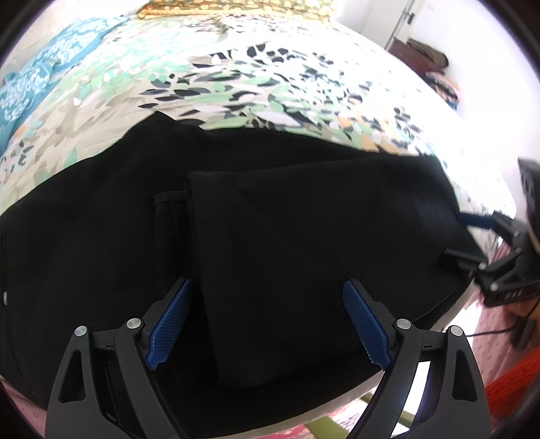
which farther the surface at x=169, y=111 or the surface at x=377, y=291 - The surface at x=169, y=111.
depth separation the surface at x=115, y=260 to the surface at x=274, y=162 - 4.9 centimeters.
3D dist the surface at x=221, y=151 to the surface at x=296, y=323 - 13.3 centimeters.
